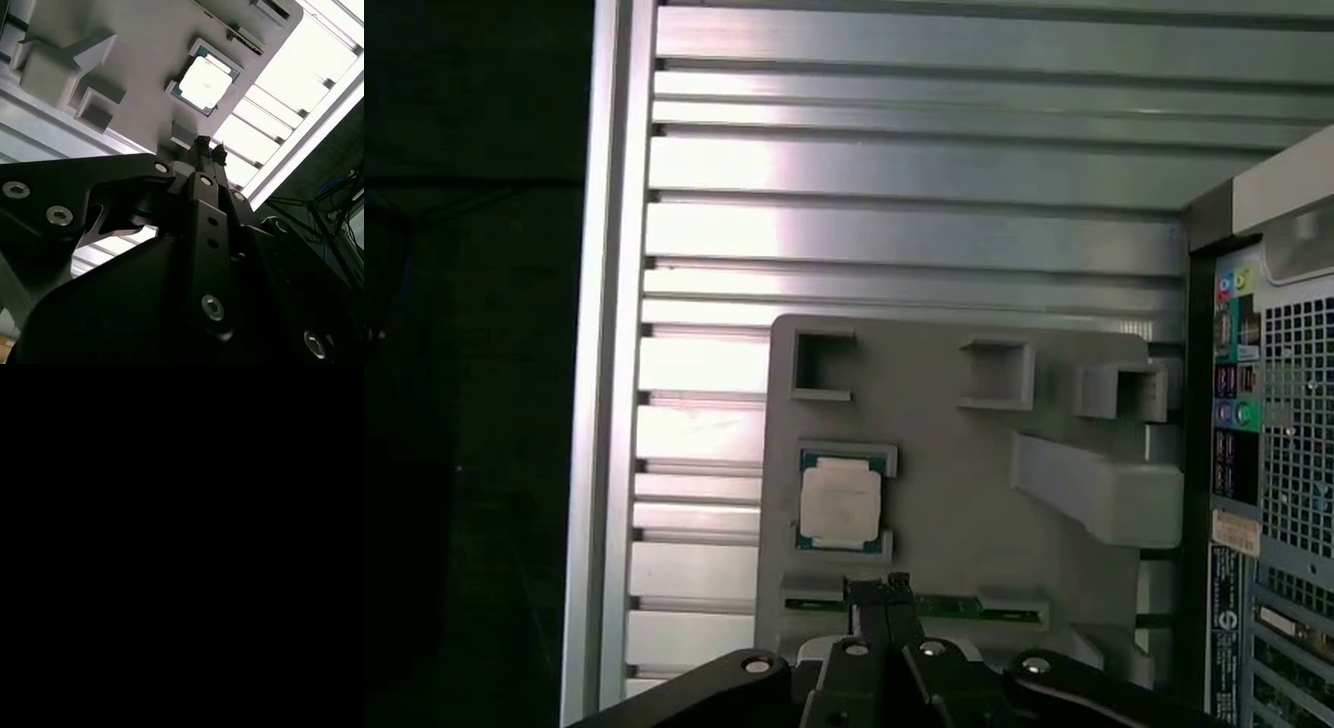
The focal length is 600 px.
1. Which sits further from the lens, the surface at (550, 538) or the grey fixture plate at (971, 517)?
The surface at (550, 538).
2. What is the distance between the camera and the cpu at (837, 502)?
Approximately 327 millimetres.
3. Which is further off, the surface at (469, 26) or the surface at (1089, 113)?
The surface at (469, 26).
